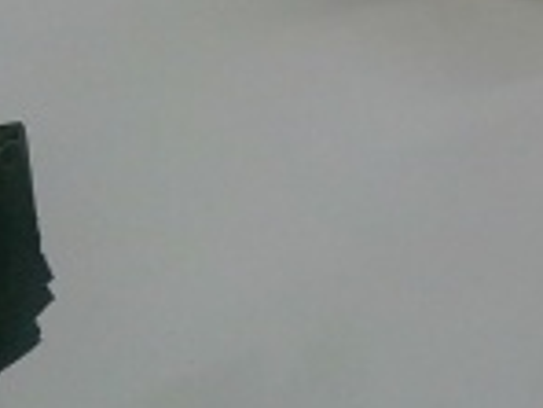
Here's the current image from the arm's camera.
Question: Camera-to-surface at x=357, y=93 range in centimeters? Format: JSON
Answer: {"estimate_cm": 26.7}

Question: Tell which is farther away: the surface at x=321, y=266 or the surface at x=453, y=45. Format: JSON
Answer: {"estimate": "surface at x=453, y=45"}

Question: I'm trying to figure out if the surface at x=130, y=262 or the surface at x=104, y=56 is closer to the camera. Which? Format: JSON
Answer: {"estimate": "surface at x=130, y=262"}

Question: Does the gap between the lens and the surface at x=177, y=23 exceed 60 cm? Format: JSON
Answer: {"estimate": false}

